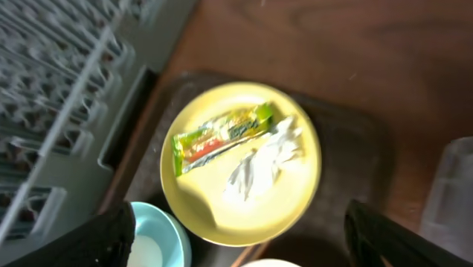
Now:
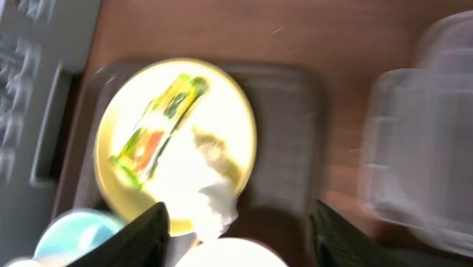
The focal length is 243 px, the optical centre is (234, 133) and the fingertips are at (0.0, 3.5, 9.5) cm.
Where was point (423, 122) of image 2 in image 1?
out of view
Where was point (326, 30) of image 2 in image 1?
[400, 86]
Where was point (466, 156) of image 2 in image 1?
out of view
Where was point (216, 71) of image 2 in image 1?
[290, 103]
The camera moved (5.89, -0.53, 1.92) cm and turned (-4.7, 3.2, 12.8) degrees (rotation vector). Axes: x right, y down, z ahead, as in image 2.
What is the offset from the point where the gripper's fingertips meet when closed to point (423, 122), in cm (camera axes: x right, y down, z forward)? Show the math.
Same point in image 1: out of view, so can't triangulate
Depth: about 21.6 cm
Right of the camera: about 17.1 cm
Down from the camera: about -0.9 cm
From the fingertips = (right, down, depth) - fingertips = (17.1, -0.9, 21.6) - (0.0, 3.5, 9.5) = (17.1, -4.4, 12.1) cm
Between the fingers? no
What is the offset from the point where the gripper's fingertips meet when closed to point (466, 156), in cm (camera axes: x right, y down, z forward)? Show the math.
Same point in image 1: out of view, so can't triangulate
Depth: about 20.3 cm
Right of the camera: about 19.7 cm
Down from the camera: about 1.9 cm
From the fingertips = (right, down, depth) - fingertips = (19.7, 1.9, 20.3) - (0.0, 3.5, 9.5) = (19.7, -1.6, 10.8) cm
Between the fingers? no
